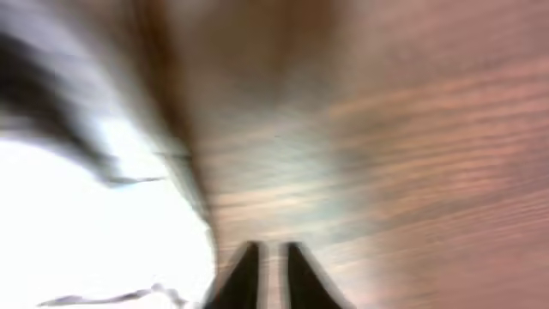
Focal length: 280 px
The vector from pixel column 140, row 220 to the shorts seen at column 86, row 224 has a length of 33 mm.
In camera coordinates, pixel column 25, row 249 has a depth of 176 mm.
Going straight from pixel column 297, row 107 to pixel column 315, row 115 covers 9 mm.
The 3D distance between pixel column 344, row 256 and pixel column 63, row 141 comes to 171 mm.
